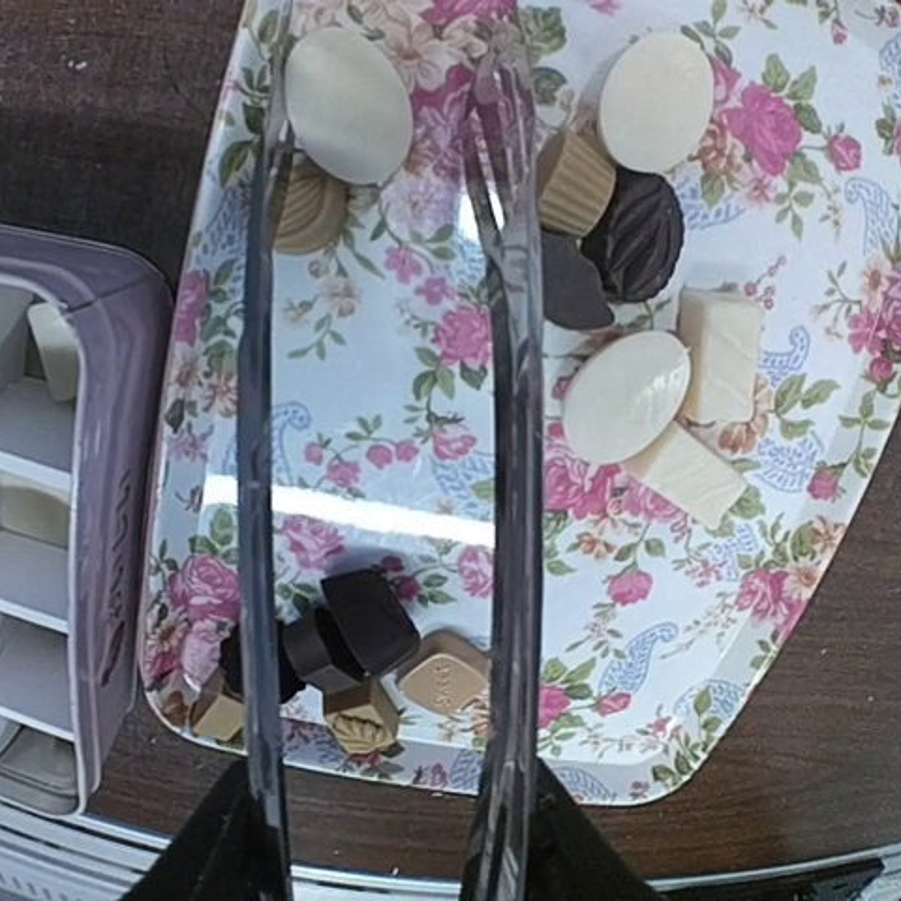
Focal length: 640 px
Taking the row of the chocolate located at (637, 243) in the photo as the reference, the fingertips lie below it.
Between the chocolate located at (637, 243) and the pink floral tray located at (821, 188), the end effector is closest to the chocolate.
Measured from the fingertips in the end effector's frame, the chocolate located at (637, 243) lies 6.1 cm right, 7.5 cm up and 8.6 cm forward.
